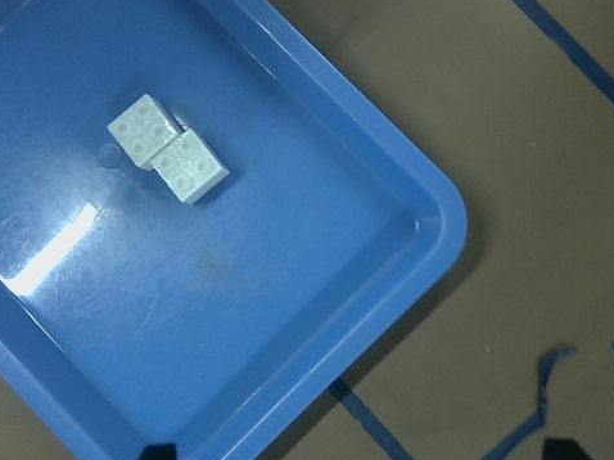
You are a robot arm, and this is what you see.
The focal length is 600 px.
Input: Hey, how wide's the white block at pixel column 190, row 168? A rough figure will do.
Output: roughly 3 centimetres
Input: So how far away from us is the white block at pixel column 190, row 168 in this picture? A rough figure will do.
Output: roughly 35 centimetres
